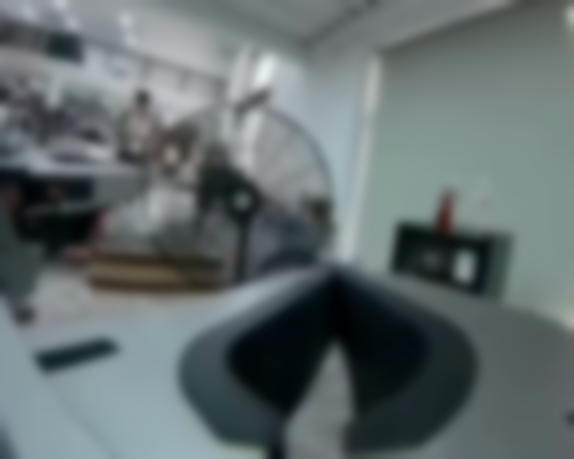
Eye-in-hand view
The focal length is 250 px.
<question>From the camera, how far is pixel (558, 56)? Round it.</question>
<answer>The z-distance from the camera to pixel (558, 56) is 0.7 m.</answer>
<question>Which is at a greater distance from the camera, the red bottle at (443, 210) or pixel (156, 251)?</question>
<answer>Of the red bottle at (443, 210) and pixel (156, 251), the one with the larger depth is pixel (156, 251).</answer>
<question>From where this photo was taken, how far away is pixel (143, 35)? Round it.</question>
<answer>Pixel (143, 35) is at a depth of 5.6 m.</answer>
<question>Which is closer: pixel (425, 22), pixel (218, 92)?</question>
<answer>Of pixel (425, 22) and pixel (218, 92), the lower depth value goes to pixel (425, 22).</answer>
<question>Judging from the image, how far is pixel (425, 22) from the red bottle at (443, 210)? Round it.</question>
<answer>The estimated distance from the red bottle at (443, 210) to pixel (425, 22) is 1.7 m.</answer>
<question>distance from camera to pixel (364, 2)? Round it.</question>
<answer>The camera is separated from pixel (364, 2) by 1.6 m.</answer>
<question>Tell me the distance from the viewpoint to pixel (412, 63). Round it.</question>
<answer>Pixel (412, 63) is at a depth of 1.6 m.</answer>
